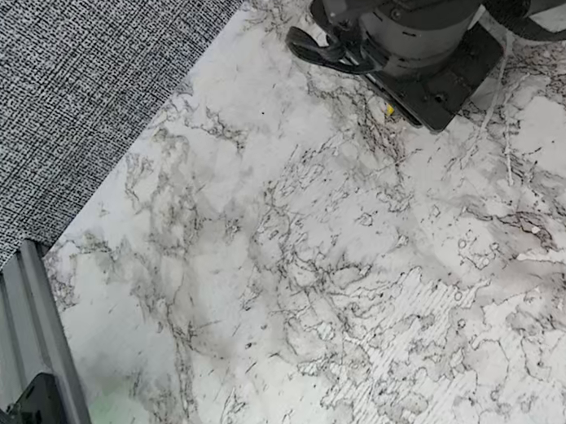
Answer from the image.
From the camera's point of view, is the point at (53, 220) or the point at (358, 299) farther away?
point at (53, 220)
What's the camera depth reading for the point at (135, 397)? [mm]
487
What's the range from the camera to the point at (312, 108)? [mm]
486
